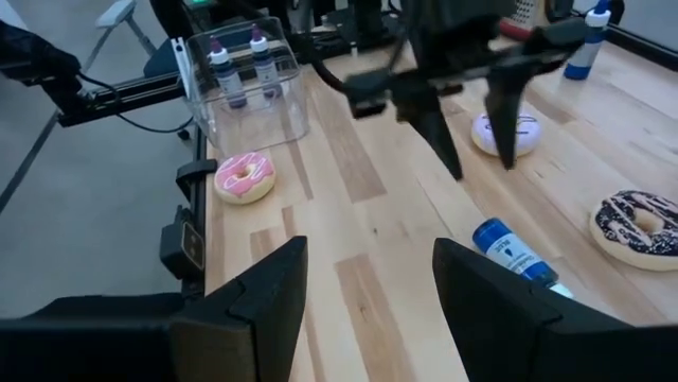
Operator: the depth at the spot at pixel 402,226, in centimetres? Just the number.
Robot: 39.4
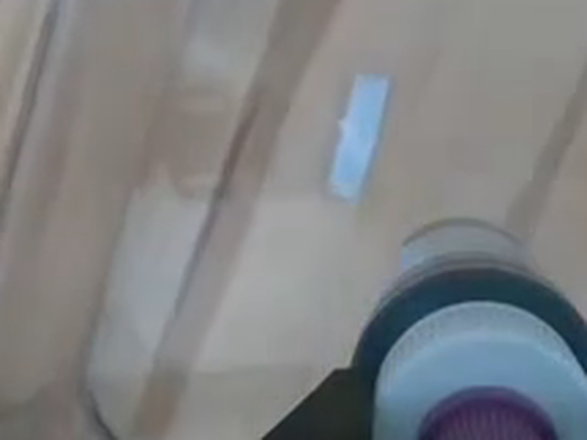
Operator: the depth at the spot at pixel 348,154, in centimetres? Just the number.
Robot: 24.5
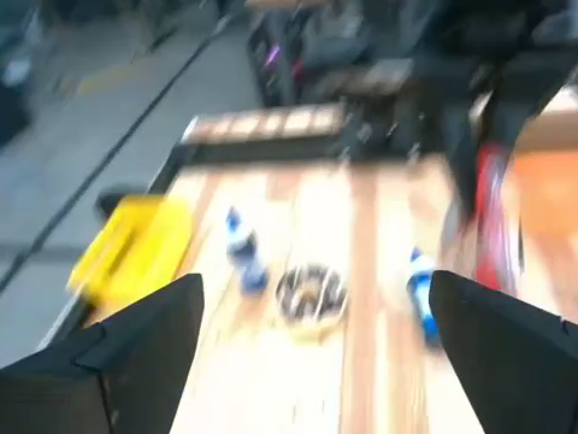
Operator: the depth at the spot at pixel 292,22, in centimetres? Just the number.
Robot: 192.4
